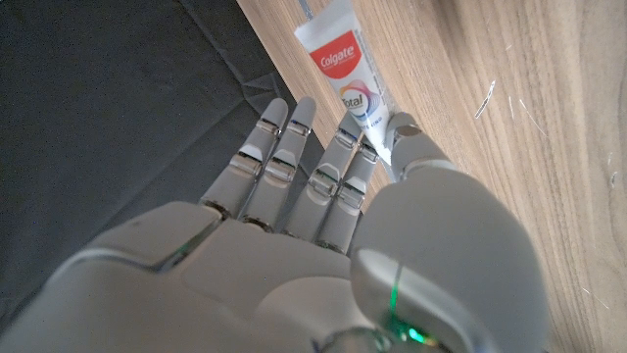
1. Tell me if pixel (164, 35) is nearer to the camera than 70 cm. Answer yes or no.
yes
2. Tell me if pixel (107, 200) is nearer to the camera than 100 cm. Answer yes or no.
yes
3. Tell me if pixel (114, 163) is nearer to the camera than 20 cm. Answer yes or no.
no
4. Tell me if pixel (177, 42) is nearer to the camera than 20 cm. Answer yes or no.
no
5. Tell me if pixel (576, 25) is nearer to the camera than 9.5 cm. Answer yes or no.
no
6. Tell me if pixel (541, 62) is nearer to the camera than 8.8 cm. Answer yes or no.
no
